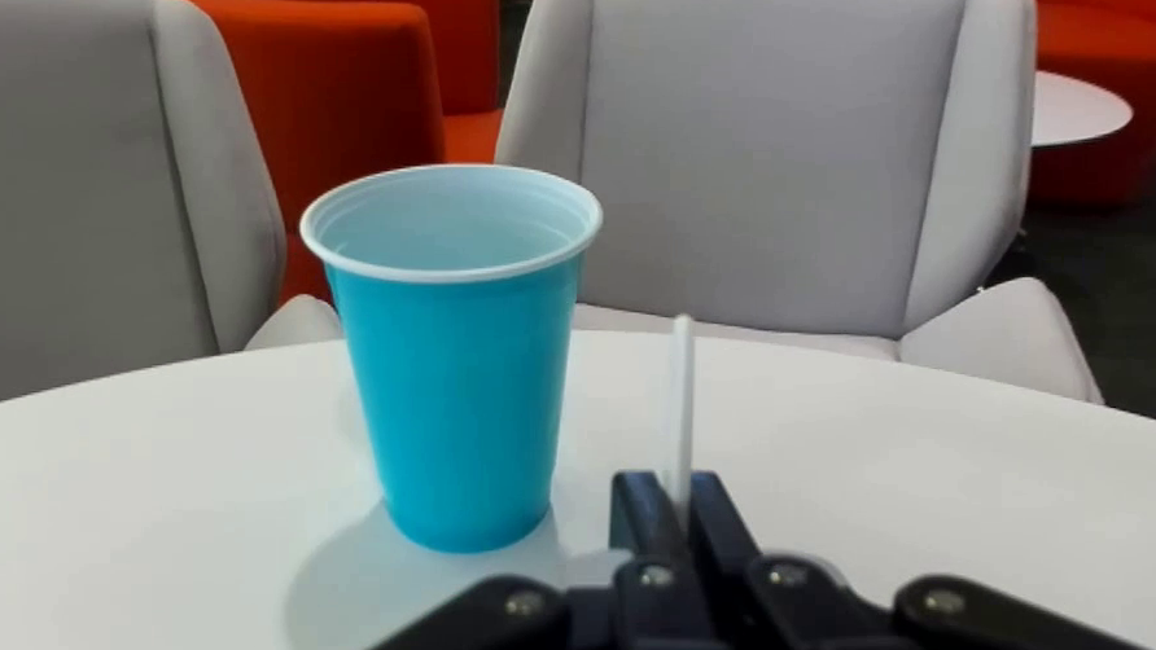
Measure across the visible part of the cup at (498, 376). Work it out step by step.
Physical size ≈ 13.2 cm
Endpoints: (432, 166), (542, 515)
Size in the image = √((542 - 432)² + (515 - 166)²) = 366 px
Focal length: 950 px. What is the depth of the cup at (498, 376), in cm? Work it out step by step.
Distance = focal length · physical size / size in the image = 950 · 13.2 / 366 = 34.3 cm
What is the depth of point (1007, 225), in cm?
102.1
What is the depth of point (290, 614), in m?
0.320
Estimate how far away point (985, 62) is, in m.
0.986
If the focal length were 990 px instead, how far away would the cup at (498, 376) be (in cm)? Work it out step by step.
Distance = focal length · physical size / size in the image = 990 · 13.2 / 366 = 35.7 cm
